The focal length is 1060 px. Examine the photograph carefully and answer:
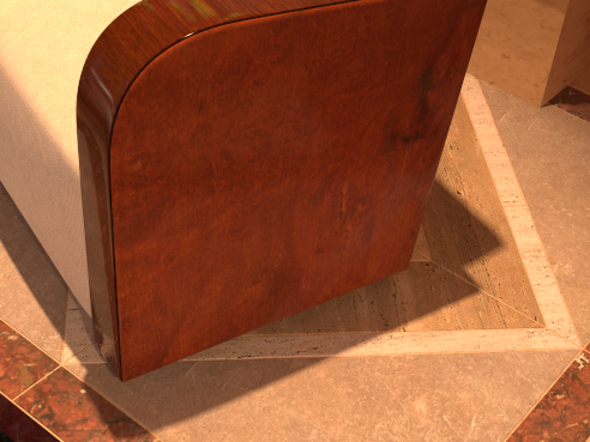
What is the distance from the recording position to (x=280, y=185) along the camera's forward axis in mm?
1452

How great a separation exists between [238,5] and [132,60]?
0.14 metres

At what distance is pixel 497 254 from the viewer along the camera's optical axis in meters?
1.86

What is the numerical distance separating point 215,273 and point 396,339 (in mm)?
357

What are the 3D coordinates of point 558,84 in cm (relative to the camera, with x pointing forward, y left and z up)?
(223, -56, 29)

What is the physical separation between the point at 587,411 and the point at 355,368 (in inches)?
14.2

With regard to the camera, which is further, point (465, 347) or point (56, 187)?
point (465, 347)

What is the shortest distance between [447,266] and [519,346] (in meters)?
0.21

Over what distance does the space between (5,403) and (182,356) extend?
0.26 meters

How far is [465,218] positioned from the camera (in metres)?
1.93

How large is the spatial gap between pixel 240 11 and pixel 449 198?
0.82 meters

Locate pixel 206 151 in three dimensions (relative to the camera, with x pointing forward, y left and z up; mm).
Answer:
(1340, 110, 87)

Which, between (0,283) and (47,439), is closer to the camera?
(47,439)

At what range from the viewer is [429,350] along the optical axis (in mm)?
1677

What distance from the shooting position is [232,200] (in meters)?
1.42

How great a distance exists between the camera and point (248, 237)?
1.48m

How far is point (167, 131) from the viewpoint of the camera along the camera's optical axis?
1283mm

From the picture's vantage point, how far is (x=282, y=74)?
1328 mm

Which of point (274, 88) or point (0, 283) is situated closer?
point (274, 88)

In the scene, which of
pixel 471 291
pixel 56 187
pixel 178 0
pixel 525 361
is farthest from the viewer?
pixel 471 291

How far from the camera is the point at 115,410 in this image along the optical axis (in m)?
1.55

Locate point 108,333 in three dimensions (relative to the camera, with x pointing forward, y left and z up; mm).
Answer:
(1504, 262, -159)

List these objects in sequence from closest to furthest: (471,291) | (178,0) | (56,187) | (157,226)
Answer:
(178,0) → (157,226) → (56,187) → (471,291)
